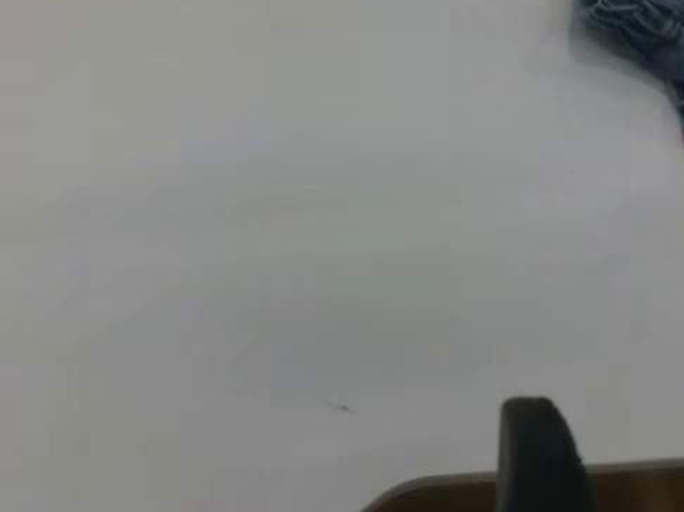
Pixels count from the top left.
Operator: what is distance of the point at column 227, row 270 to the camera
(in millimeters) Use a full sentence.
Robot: The point at column 227, row 270 appears at a camera distance of 458 mm.
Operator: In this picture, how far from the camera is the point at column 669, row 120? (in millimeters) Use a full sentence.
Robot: The range from the camera to the point at column 669, row 120 is 495 mm.
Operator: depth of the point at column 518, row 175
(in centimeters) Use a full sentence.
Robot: The point at column 518, row 175 is at a depth of 48.2 cm.
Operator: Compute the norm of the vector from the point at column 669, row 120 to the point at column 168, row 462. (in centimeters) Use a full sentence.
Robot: The point at column 669, row 120 and the point at column 168, row 462 sit about 33.3 cm from each other.
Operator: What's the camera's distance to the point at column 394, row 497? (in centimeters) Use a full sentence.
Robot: The z-distance from the camera to the point at column 394, row 497 is 38.7 cm.
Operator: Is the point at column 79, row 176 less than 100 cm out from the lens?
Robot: yes
